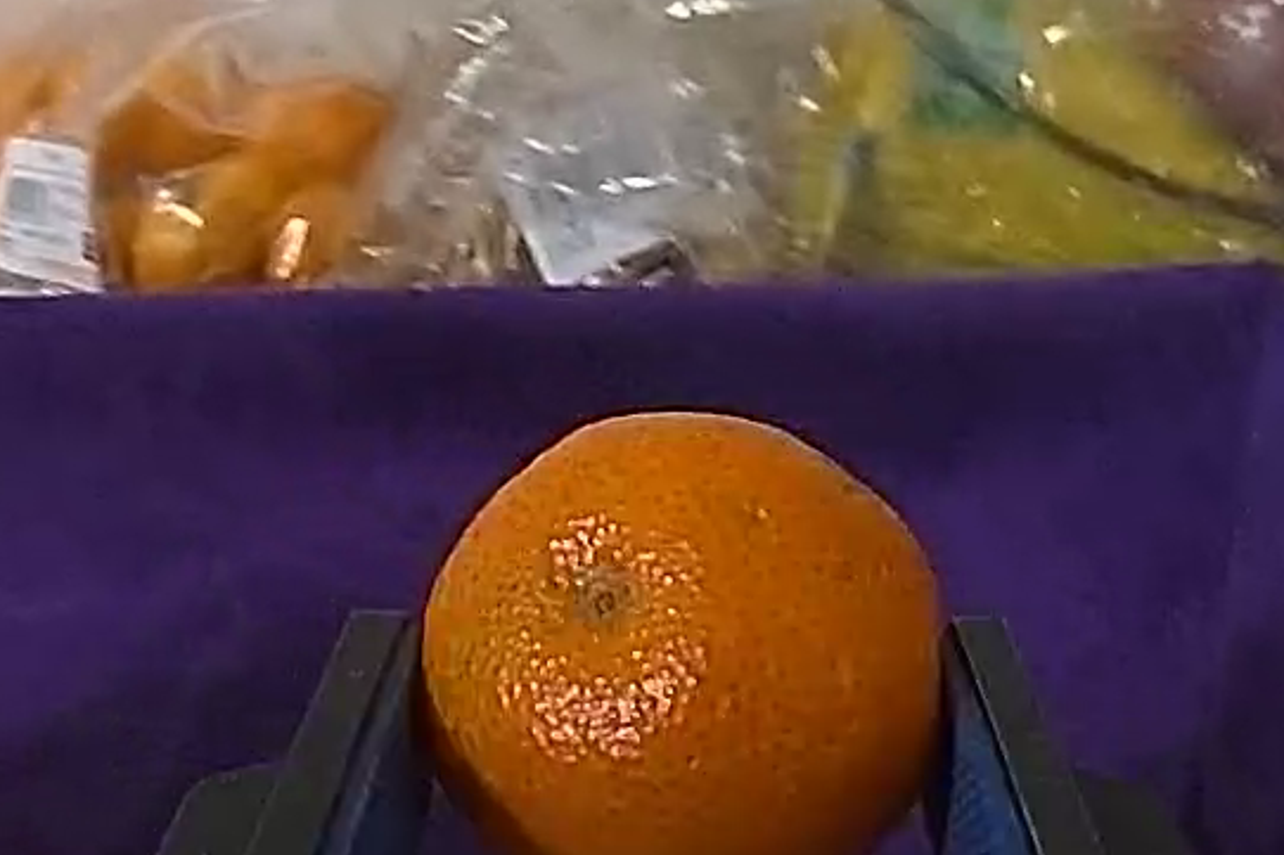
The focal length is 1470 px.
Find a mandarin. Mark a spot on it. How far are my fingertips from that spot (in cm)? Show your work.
Where the fingertips would meet: pixel (690, 687), depth ~ 12.9 cm
Mandarin: pixel (681, 669), depth ~ 9.8 cm
Ahead = object depth - fingertip depth = 9.8 - 12.9 = -3.1 cm
Right of the fingertips ~ -0.1 cm
Down from the fingertips ~ -1.0 cm
Total distance = sqrt(ahead**2 + right**2 + down**2) = sqrt((-3.1)**2 + (-0.1)**2 + (-1.0)**2) = 3.3 cm
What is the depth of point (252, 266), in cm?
34.1
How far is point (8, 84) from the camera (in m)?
0.380
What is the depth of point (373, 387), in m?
0.293
